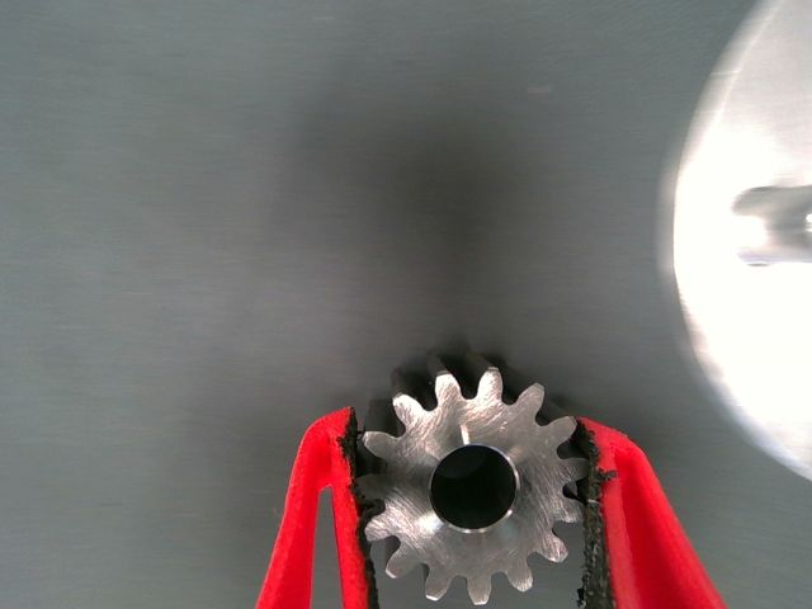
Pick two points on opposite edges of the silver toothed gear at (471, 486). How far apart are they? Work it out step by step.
Physical size ≈ 3.5 cm
Edges: (464, 578), (481, 375)
Size in pixels = sqrt((481 - 464)^2 + (578 - 375)^2) = 204 px
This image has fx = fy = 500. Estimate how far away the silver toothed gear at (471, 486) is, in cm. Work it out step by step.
Distance = focal length * physical size / size in pixels = 500 * 3.5 / 204 = 8.6 cm
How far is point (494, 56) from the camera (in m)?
0.105
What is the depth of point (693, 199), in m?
0.105
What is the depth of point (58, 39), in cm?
9.9
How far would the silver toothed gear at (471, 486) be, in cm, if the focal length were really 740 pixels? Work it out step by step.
Distance = focal length * physical size / size in pixels = 740 * 3.5 / 204 = 12.7 cm
